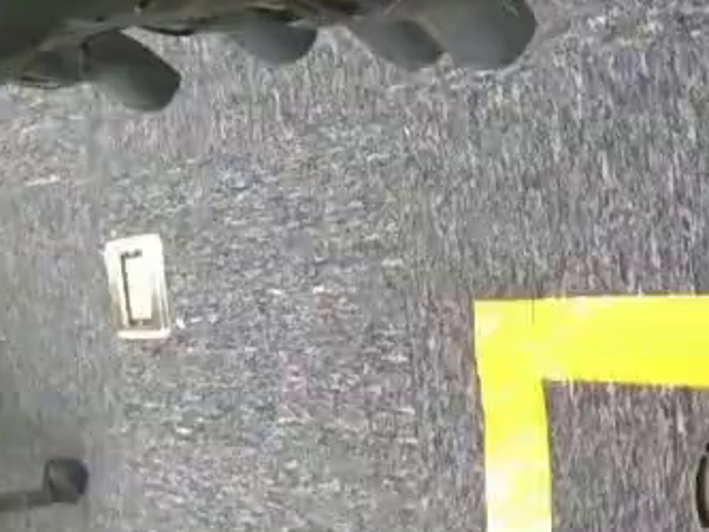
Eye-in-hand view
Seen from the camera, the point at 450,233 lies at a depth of 67 cm.
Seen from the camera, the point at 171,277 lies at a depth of 88 cm.
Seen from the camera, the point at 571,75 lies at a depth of 60 cm.
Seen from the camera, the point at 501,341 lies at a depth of 65 cm.
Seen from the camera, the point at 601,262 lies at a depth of 60 cm.
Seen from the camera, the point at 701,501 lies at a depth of 55 cm.
